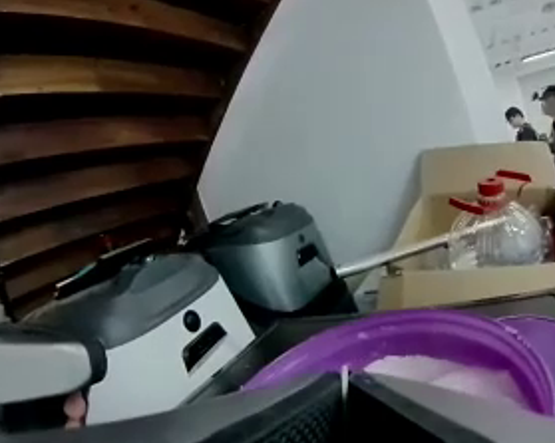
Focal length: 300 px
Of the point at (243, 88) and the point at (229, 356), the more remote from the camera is the point at (243, 88).
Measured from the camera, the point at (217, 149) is 186 cm away.
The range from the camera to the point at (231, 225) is 123 cm.
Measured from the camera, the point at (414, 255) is 76 cm away.
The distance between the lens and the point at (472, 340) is 13 cm.
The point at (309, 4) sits 129 cm from the camera.
